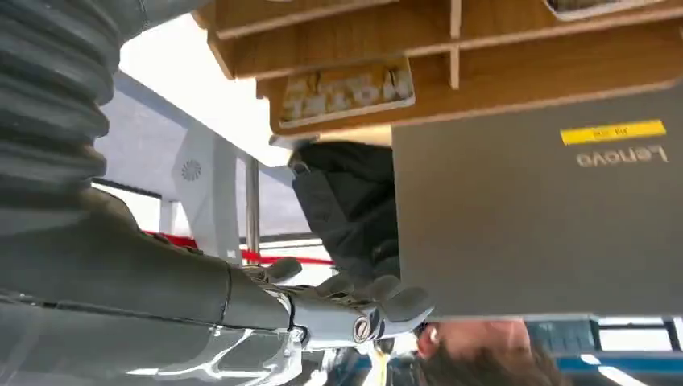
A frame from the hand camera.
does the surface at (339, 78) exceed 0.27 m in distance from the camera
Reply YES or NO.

NO

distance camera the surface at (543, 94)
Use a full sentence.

Seen from the camera, the surface at (543, 94) lies at a depth of 15.7 cm.

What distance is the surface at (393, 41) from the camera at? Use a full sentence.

Seen from the camera, the surface at (393, 41) lies at a depth of 15.0 cm.

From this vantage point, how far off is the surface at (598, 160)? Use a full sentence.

Seen from the camera, the surface at (598, 160) lies at a depth of 27.9 cm.

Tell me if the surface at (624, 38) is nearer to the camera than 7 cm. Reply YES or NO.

NO

